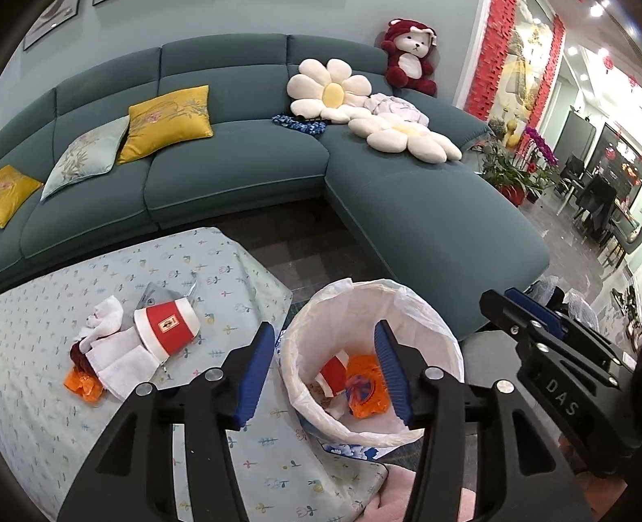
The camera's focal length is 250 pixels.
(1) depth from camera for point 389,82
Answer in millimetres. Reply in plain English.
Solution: Seen from the camera, point 389,82 lies at a depth of 1315 mm.
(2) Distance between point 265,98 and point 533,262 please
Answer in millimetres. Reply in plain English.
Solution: distance from point 265,98 to point 533,262 is roughly 1415 mm
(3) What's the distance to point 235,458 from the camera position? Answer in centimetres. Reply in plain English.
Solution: In camera coordinates, point 235,458 has a depth of 21.5 cm.
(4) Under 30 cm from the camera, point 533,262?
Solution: No
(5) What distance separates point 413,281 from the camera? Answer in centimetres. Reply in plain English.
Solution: Point 413,281 sits 58.5 cm from the camera.
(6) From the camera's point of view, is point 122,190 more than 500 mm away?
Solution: Yes
